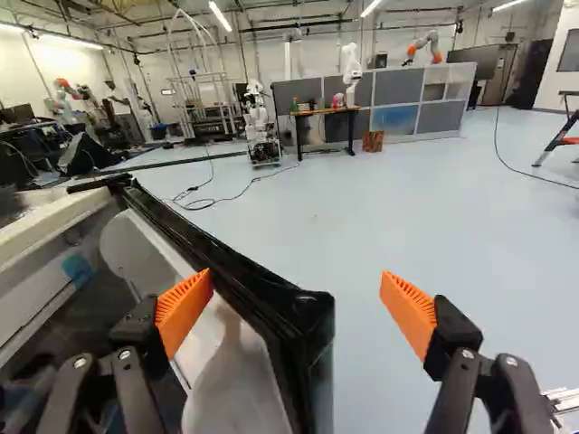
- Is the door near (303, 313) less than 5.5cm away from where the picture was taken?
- Nope
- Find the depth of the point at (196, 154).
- 478cm
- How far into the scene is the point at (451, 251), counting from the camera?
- 141cm
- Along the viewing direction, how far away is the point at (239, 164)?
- 375cm
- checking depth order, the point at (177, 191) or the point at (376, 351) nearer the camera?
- The point at (376, 351)
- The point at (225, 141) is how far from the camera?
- 585cm
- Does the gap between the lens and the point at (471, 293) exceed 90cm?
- Yep
